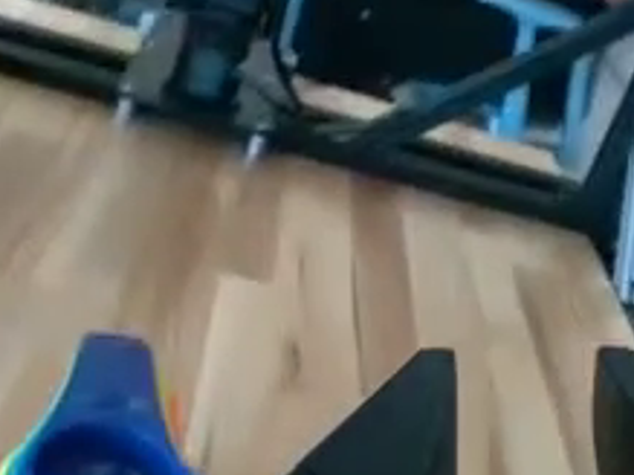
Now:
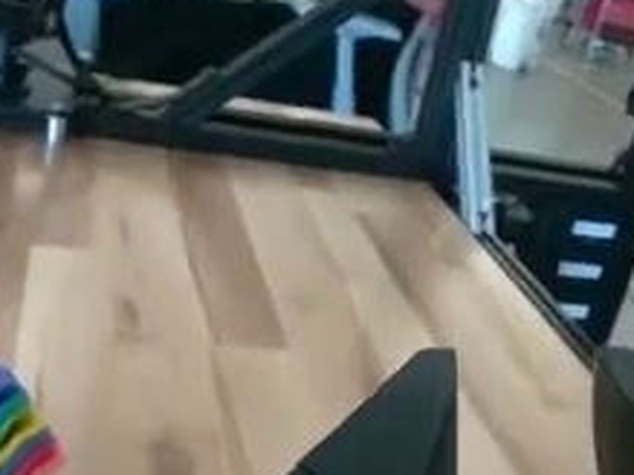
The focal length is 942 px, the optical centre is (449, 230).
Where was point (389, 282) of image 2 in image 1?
[529, 347]
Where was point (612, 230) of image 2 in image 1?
out of view
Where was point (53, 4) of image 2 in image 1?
[272, 31]
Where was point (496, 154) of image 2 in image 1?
out of view
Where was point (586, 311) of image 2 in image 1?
out of view
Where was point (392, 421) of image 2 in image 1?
on the gripper
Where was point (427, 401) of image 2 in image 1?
on the gripper
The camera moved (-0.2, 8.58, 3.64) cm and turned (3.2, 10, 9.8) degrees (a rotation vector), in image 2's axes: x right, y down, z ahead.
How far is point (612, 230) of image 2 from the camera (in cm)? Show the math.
Same point in image 1: out of view, so can't triangulate
Depth ≈ 90.9 cm
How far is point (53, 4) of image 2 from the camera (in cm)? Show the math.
Same point in image 1: (272, 31)
Lens distortion: small
Without the rotation = (272, 31) rotated by (-3.2, -10, -9.8) degrees = (69, 125)
Disparity in y = 125 − 4 = 121 px
Pixels from centre = 125 − 230 = -105 px
Depth = (focal length × move down − pixels from centre × move ahead) / disparity = (942 × 8.58 − (-105) × 3.64) / 121 = (8082.36 − (-382.2)) / 121 = 8464.56 / 121 = 70.0 cm
